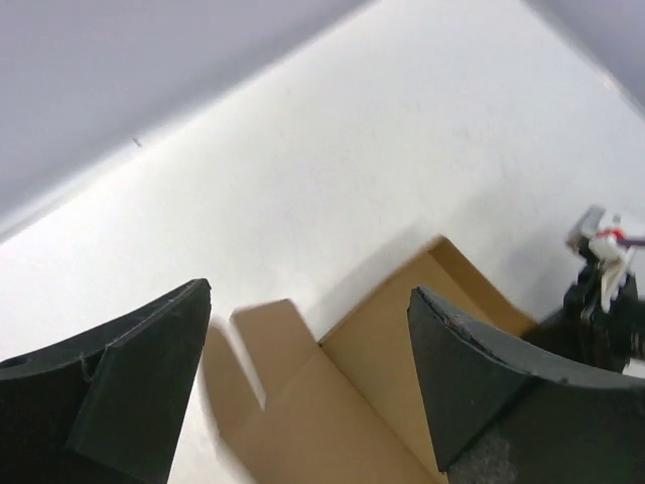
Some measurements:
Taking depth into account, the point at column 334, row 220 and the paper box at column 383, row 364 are 19 centimetres apart.
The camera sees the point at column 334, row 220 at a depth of 52 centimetres.
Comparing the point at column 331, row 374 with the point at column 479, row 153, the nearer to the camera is the point at column 331, row 374.
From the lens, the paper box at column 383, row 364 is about 48 centimetres away.
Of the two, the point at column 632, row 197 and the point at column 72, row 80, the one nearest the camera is the point at column 72, row 80.
